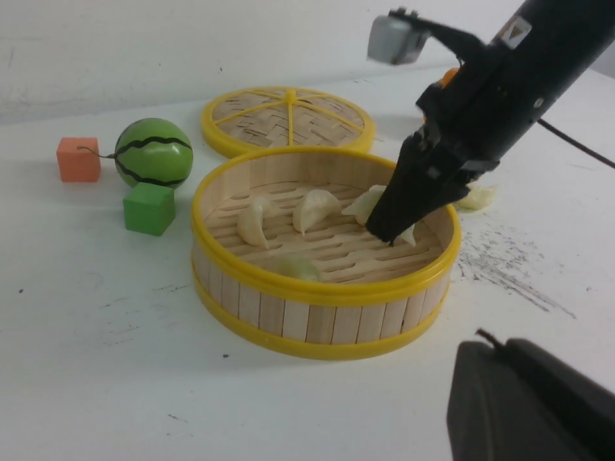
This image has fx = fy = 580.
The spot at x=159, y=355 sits 41 cm from the camera.
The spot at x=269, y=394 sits 39 cm from the camera.
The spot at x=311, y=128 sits 67 cm from the camera.
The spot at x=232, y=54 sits 78 cm from the camera.
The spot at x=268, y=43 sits 80 cm from the camera.
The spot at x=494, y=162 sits 40 cm from the camera.
